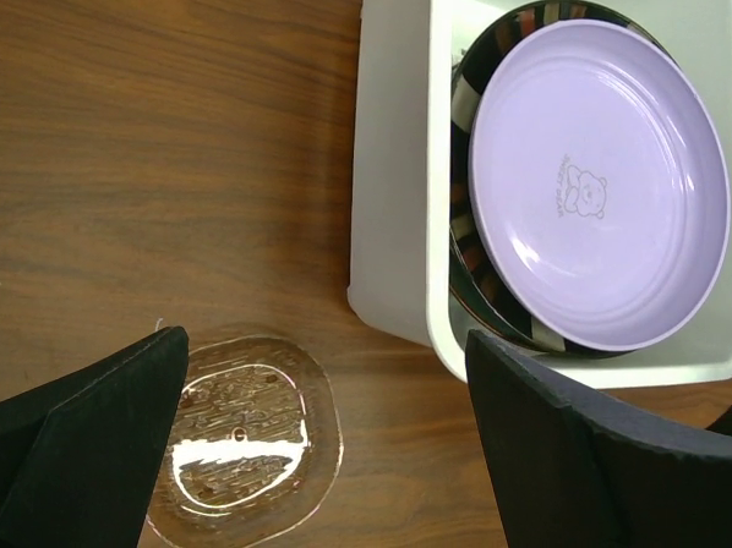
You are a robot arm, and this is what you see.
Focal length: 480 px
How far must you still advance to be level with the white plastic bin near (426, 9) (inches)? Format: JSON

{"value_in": 7.4}

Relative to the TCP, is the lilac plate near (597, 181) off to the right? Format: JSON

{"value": true}

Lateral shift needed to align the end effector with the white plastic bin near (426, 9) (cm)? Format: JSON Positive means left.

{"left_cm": -4.9}

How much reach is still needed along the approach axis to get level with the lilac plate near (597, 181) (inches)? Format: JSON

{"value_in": 6.3}

